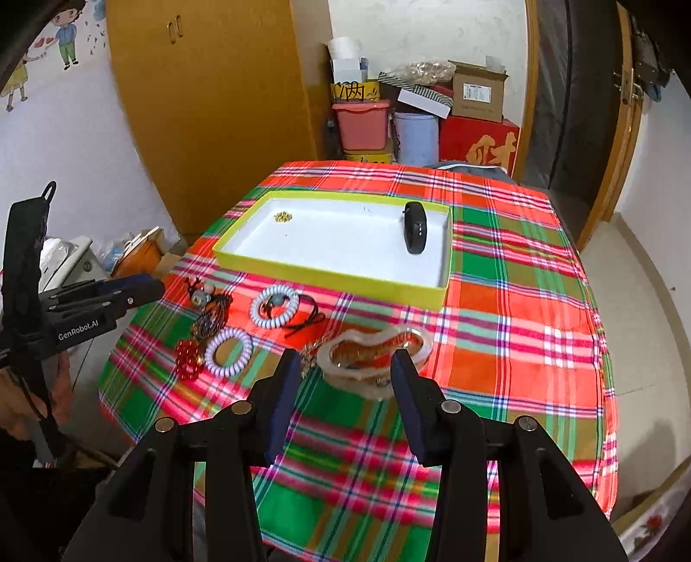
What is the depth value of the surface at <350, 174>, in m? Leave out the unit.
Answer: 0.470
please estimate depth for the table near <518, 302>
Give it in m. Leave out the unit.
Answer: 0.245
Range to the lime-edged white tray near <328, 278>, in m? Leave out the unit.
Answer: 0.268
Find a black wristband and give the pixel.
Answer: <415, 229>
